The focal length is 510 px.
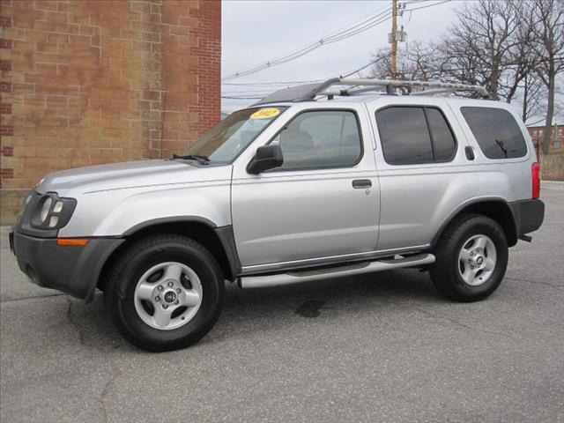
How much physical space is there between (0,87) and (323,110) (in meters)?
8.43

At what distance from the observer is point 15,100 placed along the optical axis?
33.6 ft

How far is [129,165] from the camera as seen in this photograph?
444 centimetres

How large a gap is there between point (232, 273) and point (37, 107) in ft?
27.3

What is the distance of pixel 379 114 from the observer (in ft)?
15.3

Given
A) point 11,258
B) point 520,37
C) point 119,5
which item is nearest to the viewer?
point 11,258

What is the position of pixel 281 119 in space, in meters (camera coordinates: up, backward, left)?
(0.76, -4.21, 0.00)

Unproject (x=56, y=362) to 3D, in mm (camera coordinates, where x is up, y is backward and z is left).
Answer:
(-1085, -3652, 1617)

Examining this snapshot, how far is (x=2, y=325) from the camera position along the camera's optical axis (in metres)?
4.48

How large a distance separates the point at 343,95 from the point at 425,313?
220 centimetres

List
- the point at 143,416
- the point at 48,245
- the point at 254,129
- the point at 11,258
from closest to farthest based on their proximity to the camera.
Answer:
1. the point at 143,416
2. the point at 48,245
3. the point at 254,129
4. the point at 11,258

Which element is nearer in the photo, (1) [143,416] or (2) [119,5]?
(1) [143,416]

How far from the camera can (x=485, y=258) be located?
502cm

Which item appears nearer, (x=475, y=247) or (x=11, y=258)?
(x=475, y=247)

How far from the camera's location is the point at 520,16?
122 ft

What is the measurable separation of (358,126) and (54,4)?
8602 mm

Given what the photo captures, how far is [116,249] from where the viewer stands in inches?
146

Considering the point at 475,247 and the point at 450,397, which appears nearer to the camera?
the point at 450,397

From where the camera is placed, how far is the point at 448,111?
198 inches

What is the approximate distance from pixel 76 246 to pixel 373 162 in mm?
2529

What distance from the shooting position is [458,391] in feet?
10.2

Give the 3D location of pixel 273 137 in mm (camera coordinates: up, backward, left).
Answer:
(607, -4145, 68)

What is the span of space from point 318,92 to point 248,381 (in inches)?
102
